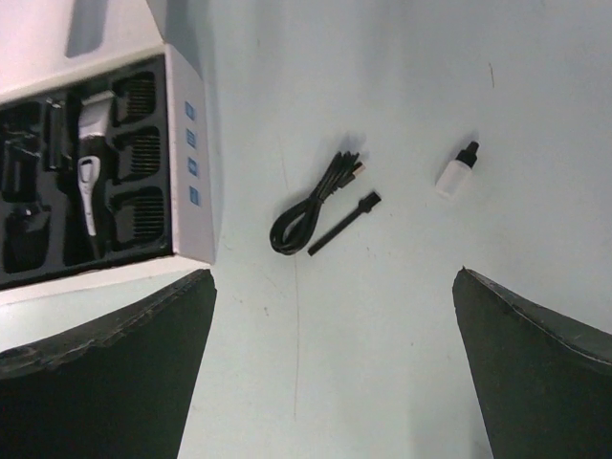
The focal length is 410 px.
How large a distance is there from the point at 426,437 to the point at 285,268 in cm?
18.0

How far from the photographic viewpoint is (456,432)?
0.303m

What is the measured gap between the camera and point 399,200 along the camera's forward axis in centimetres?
35.6

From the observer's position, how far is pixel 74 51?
0.434 meters

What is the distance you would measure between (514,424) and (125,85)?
17.08 inches

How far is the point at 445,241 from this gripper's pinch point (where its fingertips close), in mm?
215

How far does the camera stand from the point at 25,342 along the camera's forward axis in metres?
0.441

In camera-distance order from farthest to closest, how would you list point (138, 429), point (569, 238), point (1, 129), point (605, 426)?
point (1, 129)
point (569, 238)
point (138, 429)
point (605, 426)

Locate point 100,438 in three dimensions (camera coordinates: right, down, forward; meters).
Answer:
(-0.039, 0.040, 0.080)

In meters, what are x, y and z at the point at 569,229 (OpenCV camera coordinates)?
(0.208, 0.000, 0.309)

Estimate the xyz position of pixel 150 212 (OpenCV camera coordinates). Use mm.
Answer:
(-136, -15, 372)

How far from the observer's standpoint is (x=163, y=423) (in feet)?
0.356

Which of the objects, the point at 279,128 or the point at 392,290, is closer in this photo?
the point at 392,290

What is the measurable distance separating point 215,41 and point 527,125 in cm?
33.2

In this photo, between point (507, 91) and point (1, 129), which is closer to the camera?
point (507, 91)

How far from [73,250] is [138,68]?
0.183 metres

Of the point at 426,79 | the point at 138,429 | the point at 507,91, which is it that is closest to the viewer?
the point at 138,429

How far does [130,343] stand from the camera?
9.1cm

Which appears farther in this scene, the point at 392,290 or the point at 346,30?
the point at 346,30

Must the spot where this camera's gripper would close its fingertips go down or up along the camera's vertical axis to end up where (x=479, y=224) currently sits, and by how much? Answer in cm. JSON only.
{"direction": "up", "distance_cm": 2.2}

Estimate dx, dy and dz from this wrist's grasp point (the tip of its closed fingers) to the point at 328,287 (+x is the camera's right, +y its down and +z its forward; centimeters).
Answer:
(1.0, 3.3, 20.9)

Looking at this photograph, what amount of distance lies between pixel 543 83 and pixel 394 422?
0.310 metres

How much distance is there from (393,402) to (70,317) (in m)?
0.330

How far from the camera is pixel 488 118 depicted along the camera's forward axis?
13.68 inches

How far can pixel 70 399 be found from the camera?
7.2 cm

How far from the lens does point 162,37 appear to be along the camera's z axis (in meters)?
0.400

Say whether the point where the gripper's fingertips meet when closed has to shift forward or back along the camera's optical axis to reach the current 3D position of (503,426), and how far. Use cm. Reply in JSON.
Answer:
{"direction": "back", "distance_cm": 4.5}
